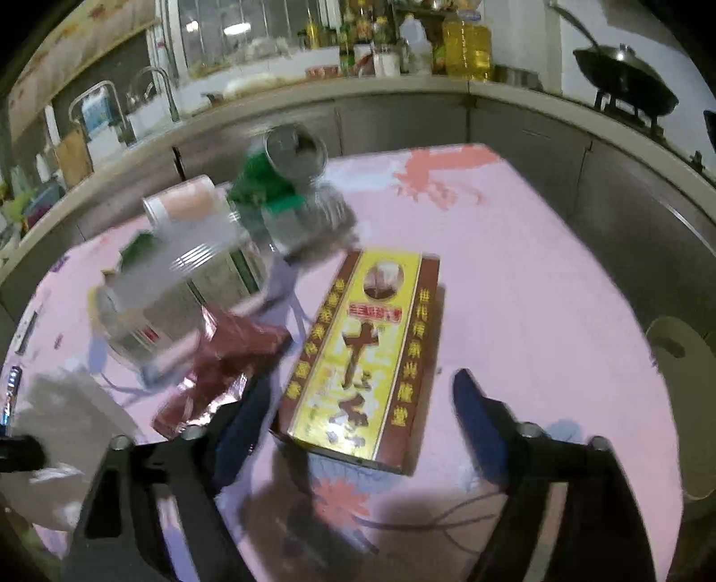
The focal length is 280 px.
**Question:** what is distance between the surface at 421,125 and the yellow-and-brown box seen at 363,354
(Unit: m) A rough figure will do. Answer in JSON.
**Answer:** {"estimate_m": 0.70}

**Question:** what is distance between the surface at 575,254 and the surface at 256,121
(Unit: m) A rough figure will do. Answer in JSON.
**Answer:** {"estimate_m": 0.62}

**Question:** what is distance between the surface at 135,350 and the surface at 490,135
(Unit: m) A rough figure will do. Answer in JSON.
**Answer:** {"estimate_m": 0.80}

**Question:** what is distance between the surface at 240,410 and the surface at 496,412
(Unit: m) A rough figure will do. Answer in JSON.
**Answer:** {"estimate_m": 0.09}

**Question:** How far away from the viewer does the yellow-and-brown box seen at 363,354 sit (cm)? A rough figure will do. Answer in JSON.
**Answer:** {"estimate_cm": 13}

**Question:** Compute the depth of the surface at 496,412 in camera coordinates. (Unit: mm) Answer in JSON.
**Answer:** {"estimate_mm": 82}

